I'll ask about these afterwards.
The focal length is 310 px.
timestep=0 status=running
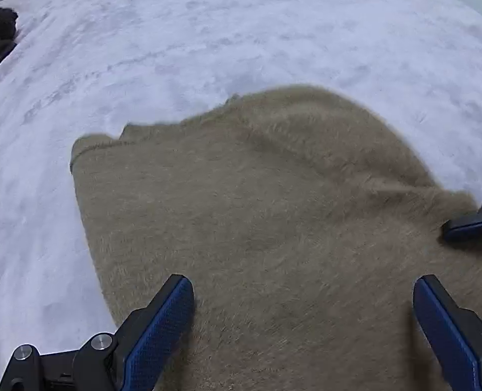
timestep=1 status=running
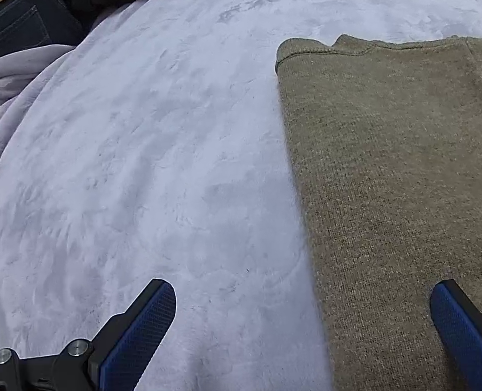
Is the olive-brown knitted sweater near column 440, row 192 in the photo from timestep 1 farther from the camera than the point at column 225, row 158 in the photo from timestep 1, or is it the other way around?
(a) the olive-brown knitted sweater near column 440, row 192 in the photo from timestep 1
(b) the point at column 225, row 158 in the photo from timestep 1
(b) the point at column 225, row 158 in the photo from timestep 1
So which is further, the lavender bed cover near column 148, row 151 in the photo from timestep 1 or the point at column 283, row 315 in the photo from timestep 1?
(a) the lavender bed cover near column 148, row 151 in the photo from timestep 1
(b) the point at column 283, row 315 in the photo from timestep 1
(a) the lavender bed cover near column 148, row 151 in the photo from timestep 1
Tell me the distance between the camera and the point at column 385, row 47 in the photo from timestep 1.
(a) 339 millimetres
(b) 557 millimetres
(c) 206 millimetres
(c) 206 millimetres
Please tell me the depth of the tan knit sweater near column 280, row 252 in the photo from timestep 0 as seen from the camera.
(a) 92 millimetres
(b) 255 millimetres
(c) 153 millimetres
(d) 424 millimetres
(c) 153 millimetres
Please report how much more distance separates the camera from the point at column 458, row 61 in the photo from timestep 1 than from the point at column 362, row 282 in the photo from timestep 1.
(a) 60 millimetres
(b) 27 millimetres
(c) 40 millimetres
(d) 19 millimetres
(a) 60 millimetres
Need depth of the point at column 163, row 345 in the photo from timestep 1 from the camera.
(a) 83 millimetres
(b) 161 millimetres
(b) 161 millimetres
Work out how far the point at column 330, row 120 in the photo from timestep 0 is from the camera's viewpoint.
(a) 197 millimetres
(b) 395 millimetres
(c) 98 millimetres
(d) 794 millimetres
(a) 197 millimetres
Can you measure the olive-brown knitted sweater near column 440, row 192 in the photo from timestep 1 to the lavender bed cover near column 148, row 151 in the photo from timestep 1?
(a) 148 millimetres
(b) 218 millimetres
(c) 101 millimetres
(b) 218 millimetres
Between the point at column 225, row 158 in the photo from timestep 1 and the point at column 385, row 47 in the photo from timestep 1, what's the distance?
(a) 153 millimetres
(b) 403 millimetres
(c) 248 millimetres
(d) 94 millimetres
(a) 153 millimetres
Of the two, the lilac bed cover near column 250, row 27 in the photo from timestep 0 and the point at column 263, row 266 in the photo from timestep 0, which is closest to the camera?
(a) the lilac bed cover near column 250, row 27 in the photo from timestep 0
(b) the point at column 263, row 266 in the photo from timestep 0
(b) the point at column 263, row 266 in the photo from timestep 0
